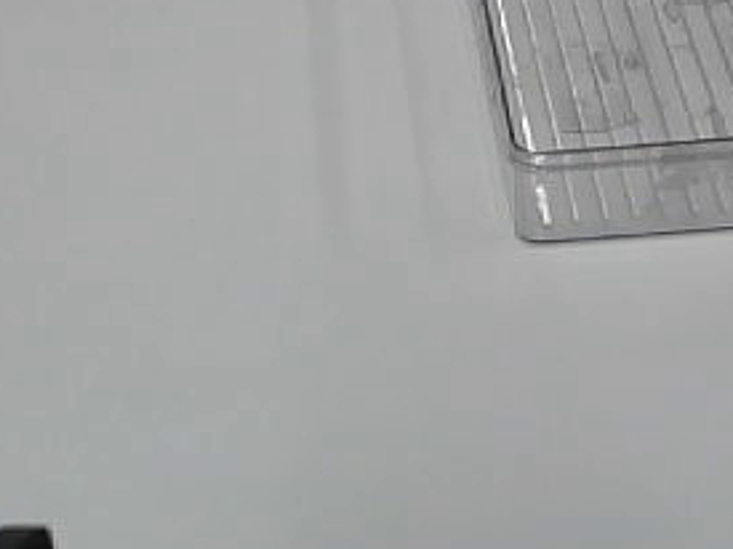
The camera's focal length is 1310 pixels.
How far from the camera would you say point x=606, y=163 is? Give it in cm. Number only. 43.2
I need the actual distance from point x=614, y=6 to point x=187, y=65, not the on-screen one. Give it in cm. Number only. 18.1
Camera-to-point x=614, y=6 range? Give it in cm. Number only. 55.4
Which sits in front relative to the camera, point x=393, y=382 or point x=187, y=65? point x=393, y=382
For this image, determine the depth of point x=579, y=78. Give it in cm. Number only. 52.7
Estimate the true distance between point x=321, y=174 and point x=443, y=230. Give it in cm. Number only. 5.4
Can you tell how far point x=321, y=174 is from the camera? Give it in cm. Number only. 49.5
